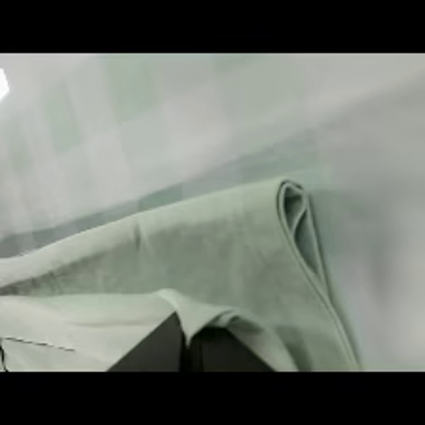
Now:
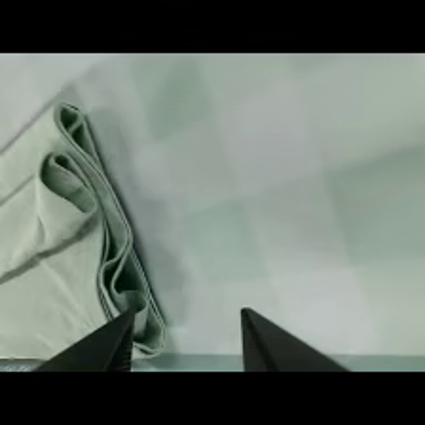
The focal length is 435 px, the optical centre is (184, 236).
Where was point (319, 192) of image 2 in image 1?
out of view
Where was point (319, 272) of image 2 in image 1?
out of view
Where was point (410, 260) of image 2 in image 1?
out of view
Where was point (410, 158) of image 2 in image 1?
out of view
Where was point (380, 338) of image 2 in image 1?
out of view
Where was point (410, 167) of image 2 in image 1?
out of view
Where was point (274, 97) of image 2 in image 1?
out of view
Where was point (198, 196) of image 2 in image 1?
out of view
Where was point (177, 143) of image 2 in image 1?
out of view
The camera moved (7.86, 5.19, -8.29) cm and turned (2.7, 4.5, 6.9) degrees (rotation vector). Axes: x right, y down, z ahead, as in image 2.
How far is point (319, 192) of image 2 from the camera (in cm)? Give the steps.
Match in image 1: out of view, so can't triangulate
Depth by eye ≈ 18.7 cm
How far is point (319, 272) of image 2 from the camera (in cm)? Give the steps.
Match in image 1: out of view, so can't triangulate
Depth by eye ≈ 19.9 cm
